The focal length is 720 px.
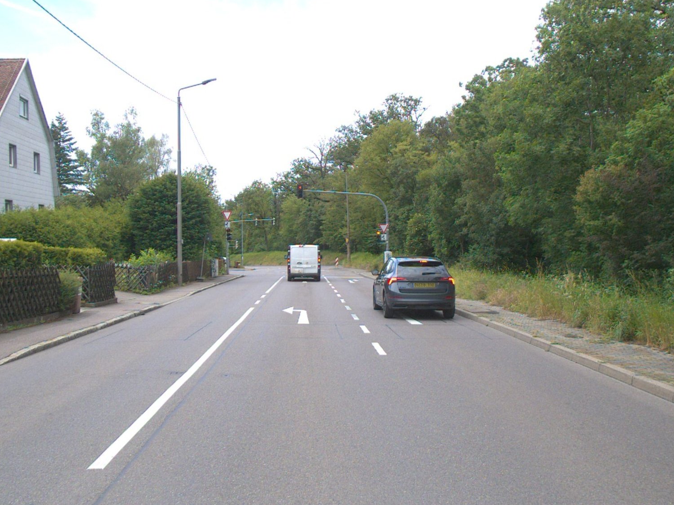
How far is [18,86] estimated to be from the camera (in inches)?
1585

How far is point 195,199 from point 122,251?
460 cm

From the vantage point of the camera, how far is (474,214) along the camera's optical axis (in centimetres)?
4155

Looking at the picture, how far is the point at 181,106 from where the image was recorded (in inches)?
1308

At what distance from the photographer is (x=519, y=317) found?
54.9 ft

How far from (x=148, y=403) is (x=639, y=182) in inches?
730

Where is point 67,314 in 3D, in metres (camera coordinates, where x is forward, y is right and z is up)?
(17.75, -6.69, -1.47)

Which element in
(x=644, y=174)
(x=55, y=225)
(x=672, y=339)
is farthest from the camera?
(x=55, y=225)

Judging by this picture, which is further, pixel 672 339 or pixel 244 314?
pixel 244 314

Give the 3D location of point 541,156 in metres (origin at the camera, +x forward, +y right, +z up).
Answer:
(28.02, 7.84, 3.52)

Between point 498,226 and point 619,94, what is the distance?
501 inches

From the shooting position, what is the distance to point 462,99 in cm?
4959

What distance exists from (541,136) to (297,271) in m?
16.0

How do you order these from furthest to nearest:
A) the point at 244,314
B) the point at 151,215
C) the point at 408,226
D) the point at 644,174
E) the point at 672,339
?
1. the point at 408,226
2. the point at 151,215
3. the point at 644,174
4. the point at 244,314
5. the point at 672,339

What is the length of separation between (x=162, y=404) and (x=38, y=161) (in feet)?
137

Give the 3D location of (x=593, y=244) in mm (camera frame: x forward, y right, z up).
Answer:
(27638, 9686, 269)

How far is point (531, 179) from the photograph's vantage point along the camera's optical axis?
2940cm

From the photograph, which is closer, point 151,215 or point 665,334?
point 665,334

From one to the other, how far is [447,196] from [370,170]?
20.6 metres

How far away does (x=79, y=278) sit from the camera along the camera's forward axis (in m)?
18.2

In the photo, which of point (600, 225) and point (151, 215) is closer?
point (600, 225)

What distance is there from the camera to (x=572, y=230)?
28179mm

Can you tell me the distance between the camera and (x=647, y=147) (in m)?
23.3
